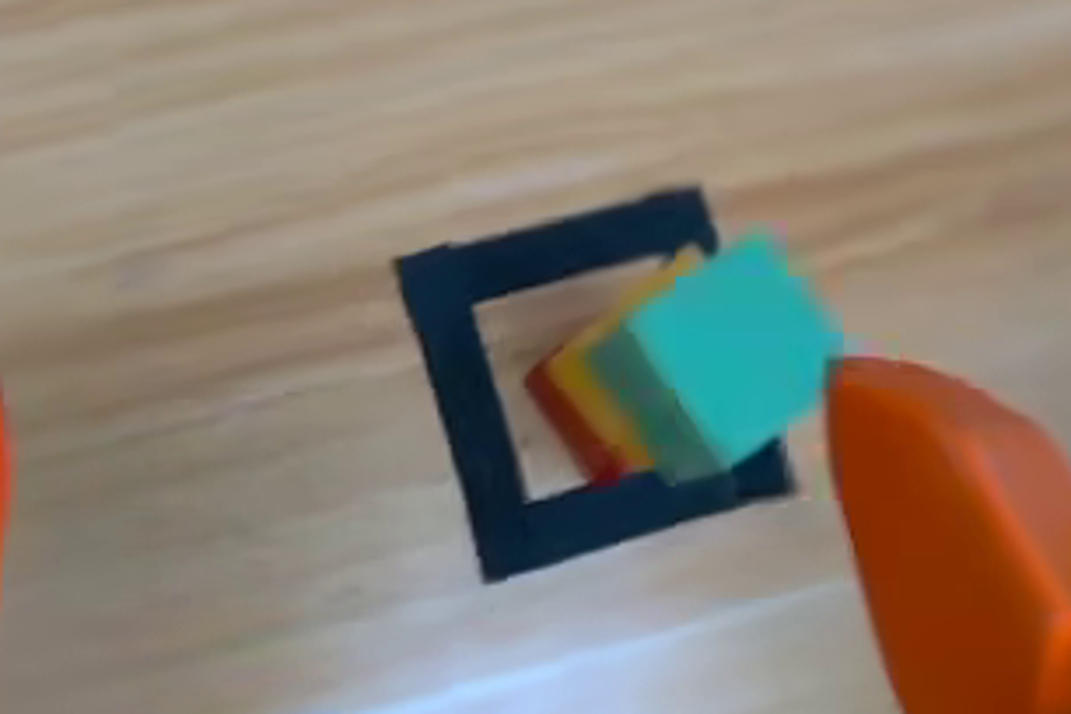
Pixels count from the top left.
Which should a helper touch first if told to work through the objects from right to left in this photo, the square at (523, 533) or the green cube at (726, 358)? the green cube
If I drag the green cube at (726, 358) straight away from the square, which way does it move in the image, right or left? right
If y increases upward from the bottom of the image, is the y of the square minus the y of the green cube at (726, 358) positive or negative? negative
